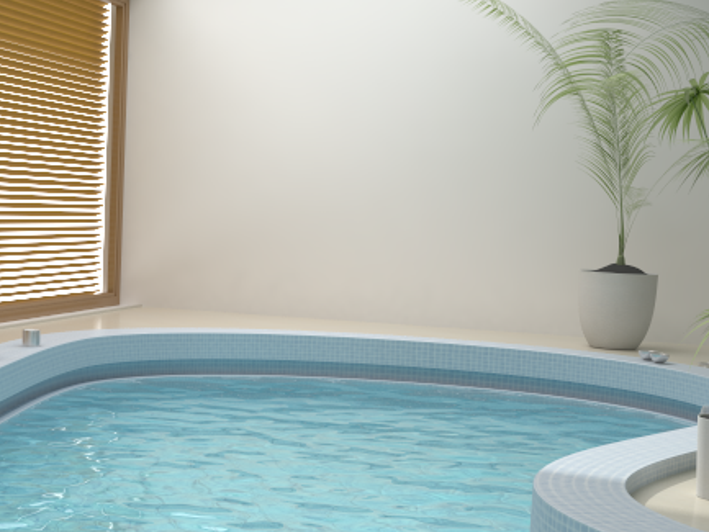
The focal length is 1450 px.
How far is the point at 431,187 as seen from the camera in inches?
536

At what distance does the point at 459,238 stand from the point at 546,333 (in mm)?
1191

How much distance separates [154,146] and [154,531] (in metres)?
8.73

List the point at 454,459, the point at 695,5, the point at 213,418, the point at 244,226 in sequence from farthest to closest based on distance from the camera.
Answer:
the point at 244,226
the point at 695,5
the point at 213,418
the point at 454,459

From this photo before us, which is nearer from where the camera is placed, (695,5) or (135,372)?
(135,372)

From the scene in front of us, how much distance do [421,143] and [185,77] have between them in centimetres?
239

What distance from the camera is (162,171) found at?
14.2m

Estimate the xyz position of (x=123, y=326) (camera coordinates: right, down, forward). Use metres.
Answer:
(-1.92, 0.51, 12.05)

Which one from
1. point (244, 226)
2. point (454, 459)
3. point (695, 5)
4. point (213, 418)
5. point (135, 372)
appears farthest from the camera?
point (244, 226)

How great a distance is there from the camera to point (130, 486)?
671 cm

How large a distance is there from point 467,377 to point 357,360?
33.9 inches

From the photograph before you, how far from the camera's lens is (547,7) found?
43.8 feet

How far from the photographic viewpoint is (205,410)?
9.30m

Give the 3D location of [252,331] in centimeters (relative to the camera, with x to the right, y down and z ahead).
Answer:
(-79, 51, 1133)

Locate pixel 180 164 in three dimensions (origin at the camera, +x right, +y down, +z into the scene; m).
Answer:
(-1.69, -0.98, 14.15)

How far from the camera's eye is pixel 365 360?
11311 mm

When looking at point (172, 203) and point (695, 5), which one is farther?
point (172, 203)

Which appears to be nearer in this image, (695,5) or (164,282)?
(695,5)

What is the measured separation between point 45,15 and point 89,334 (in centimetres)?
383

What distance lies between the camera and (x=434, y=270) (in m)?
13.6

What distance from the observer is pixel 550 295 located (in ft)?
44.0

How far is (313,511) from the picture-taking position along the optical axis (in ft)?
21.0

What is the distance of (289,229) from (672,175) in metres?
3.58
